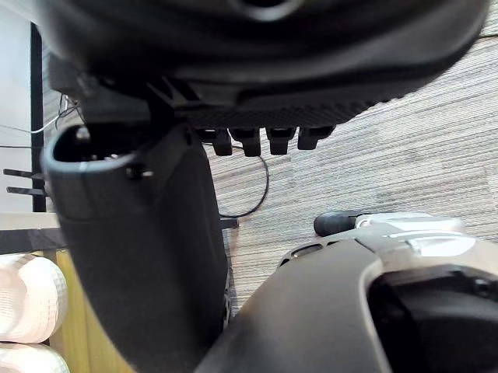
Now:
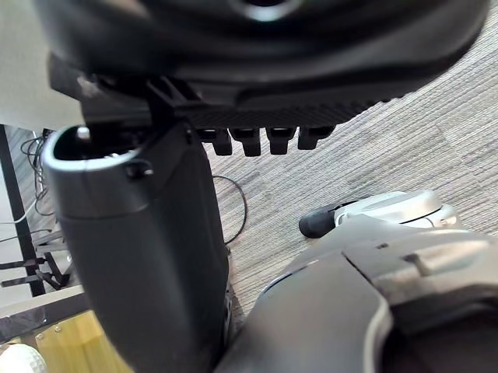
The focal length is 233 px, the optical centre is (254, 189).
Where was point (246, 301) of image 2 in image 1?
[240, 274]
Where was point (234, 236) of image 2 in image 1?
[247, 212]
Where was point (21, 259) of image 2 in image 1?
[29, 170]
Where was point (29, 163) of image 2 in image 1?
hidden
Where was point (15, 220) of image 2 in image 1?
[32, 130]
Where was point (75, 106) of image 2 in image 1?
hidden
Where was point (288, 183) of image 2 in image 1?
[316, 178]
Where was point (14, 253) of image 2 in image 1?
[24, 162]
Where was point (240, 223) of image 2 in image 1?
[257, 202]
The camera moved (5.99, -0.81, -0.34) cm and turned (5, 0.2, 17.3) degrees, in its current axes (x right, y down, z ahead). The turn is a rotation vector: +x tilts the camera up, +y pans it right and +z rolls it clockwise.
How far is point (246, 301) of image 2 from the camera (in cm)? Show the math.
Same point in image 1: (240, 274)
Lens distortion: small
With the camera's turn undone = (240, 274) rotated by (-5, -0.2, -17.3) degrees = (269, 298)
Disparity in x = 269 - 246 = 23 px
Pixels from centre = 269 - 254 = 15 px
Depth = (focal length * move right - pixels from centre * move ahead) / disparity = (233 * 5.99 - 15 * (-0.34)) / 23 = (1395.67 - (-5.1)) / 23 = 1400.77 / 23 = 60.9 cm
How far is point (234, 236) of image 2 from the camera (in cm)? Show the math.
Same point in image 1: (247, 212)
Lens distortion: small
With the camera's turn undone = (247, 212) rotated by (-5, -0.2, -17.3) degrees = (256, 234)
Disparity in x = 256 - 234 = 22 px
Pixels from centre = 256 - 254 = 2 px
Depth = (focal length * move right - pixels from centre * move ahead) / disparity = (233 * 5.99 - 2 * (-0.34)) / 22 = (1395.67 - (-0.68)) / 22 = 1396.35 / 22 = 63.5 cm
